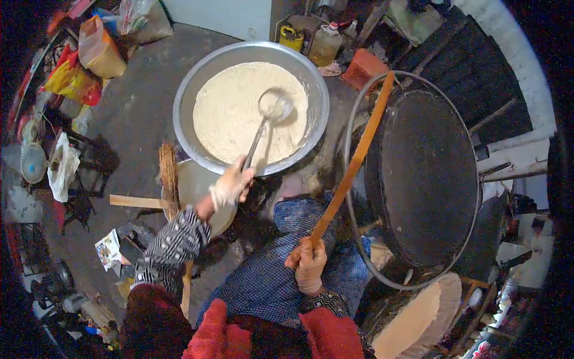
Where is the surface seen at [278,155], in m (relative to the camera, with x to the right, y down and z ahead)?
(-0.012, -0.078, 0.638)

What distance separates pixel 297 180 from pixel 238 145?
1.269 ft

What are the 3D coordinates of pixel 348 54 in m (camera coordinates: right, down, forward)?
(0.429, -0.790, 0.930)

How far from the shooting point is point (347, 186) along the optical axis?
0.345 meters

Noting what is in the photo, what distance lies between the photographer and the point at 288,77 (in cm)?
68.1

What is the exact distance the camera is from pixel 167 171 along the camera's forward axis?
487 mm

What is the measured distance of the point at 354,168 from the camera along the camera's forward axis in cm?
33.7

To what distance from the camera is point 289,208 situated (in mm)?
601

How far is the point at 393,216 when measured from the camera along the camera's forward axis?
1.355 feet

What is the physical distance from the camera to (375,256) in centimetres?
91.1

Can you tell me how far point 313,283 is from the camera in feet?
1.151

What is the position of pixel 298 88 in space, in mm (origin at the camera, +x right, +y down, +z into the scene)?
(68, -362, 683)

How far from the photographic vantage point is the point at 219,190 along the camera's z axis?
37.5cm
